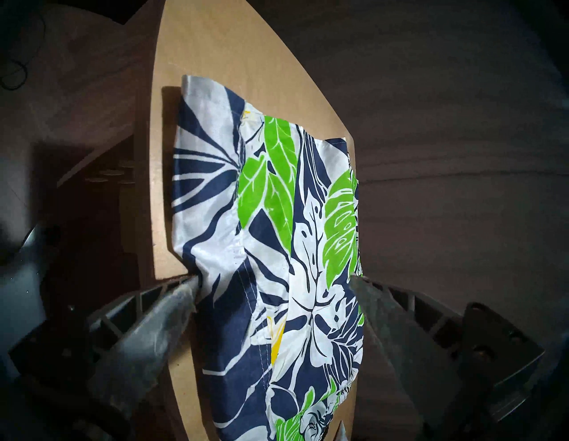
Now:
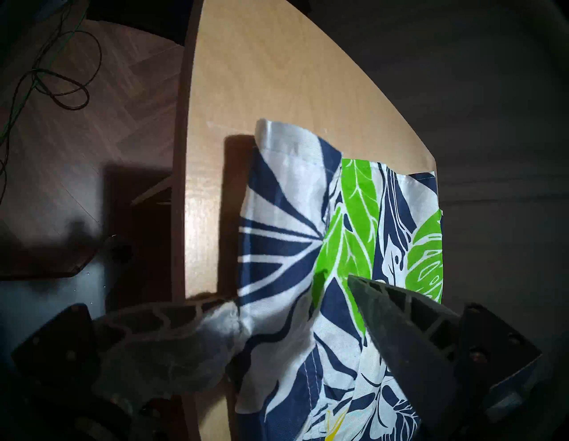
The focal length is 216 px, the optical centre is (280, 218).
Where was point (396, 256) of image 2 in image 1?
[315, 206]
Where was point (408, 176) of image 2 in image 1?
[324, 141]
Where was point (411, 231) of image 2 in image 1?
[327, 187]
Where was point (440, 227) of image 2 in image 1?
[351, 184]
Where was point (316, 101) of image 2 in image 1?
[249, 65]
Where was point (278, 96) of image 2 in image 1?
[220, 55]
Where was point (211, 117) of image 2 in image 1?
[171, 59]
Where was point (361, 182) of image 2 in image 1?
[281, 137]
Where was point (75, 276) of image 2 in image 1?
[10, 263]
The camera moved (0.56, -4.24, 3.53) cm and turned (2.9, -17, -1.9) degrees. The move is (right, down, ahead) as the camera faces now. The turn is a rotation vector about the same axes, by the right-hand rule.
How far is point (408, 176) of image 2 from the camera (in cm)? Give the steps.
Same point in image 1: (324, 141)
Lens distortion: too large to triangulate
Depth ~ 24.6 cm
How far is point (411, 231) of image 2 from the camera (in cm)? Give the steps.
Same point in image 1: (327, 187)
Lens distortion: too large to triangulate
Depth ~ 24.2 cm
